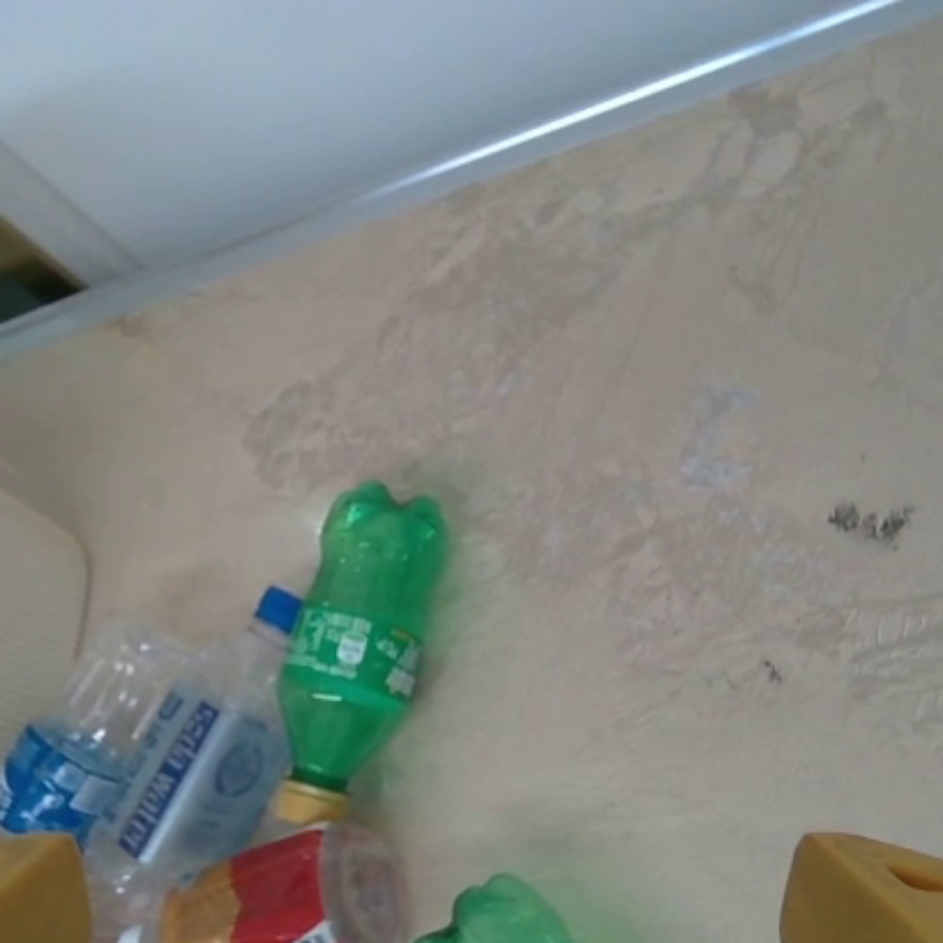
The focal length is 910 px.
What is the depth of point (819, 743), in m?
0.350
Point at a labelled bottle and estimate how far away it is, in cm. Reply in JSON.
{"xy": [307, 904], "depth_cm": 36.0}
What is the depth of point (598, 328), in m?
0.475
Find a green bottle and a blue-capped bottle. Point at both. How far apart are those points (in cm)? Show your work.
Green bottle: pixel (349, 669), depth ≈ 39.9 cm
Blue-capped bottle: pixel (215, 750), depth ≈ 42.0 cm
Offset across the image ≈ 7.6 cm
Depth offset = 42.0 - 39.9 = 2.1 cm
Straight-line distance = √(offset across the image² + depth offset²) = √(7.6² + 2.1²) = 7.9 cm
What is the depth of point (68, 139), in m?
0.678
